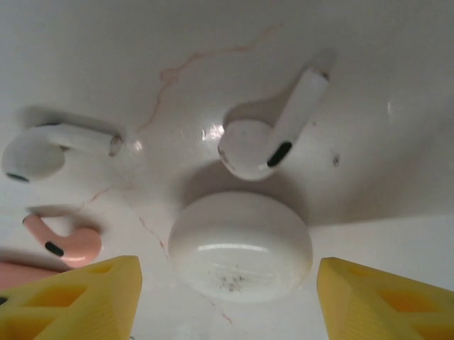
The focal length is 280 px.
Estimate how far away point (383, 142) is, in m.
0.076
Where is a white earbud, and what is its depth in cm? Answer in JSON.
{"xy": [252, 148], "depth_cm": 7.1}
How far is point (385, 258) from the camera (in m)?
0.110
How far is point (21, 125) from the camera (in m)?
0.085
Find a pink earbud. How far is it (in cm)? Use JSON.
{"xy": [79, 248], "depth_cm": 10.8}
